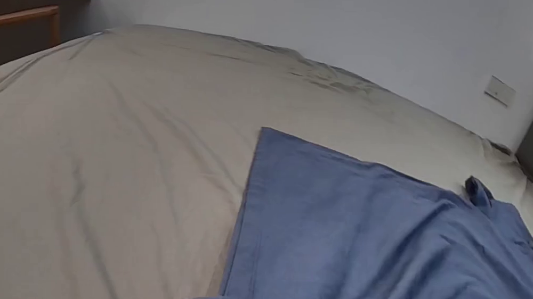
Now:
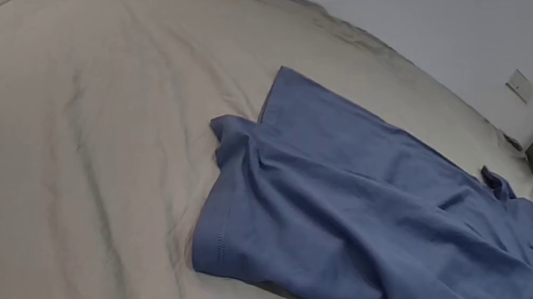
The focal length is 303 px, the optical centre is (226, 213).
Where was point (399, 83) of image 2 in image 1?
[376, 118]
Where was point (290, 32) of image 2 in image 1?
[266, 89]
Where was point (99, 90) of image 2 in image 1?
[98, 182]
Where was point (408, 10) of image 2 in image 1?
[378, 40]
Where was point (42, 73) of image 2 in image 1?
[47, 168]
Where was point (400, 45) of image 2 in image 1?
[376, 75]
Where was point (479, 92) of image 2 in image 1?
[460, 104]
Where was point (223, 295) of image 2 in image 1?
out of view
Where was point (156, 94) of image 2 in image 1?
[147, 181]
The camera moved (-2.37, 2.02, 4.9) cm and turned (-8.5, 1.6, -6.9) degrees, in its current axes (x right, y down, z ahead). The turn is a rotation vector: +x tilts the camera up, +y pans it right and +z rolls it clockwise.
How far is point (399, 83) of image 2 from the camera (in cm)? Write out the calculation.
In image 1: (376, 118)
Lens distortion: too large to triangulate
Estimated depth ≈ 66.1 cm
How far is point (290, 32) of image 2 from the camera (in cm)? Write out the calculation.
In image 1: (266, 89)
Lens distortion: too large to triangulate
Estimated depth ≈ 60.9 cm
